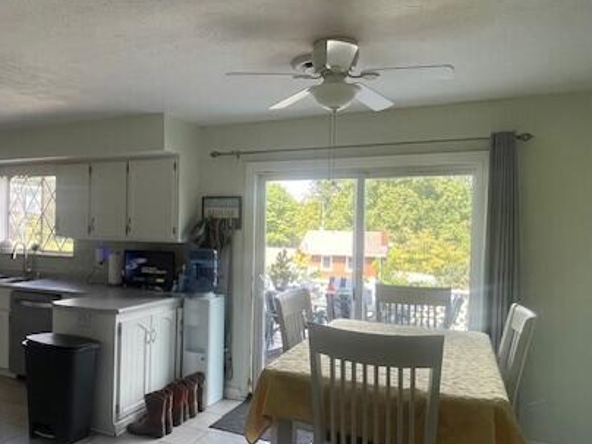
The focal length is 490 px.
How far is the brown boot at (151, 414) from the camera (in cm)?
343.6
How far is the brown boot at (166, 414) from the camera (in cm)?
351.2
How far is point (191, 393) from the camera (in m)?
3.815
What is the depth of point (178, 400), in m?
3.656
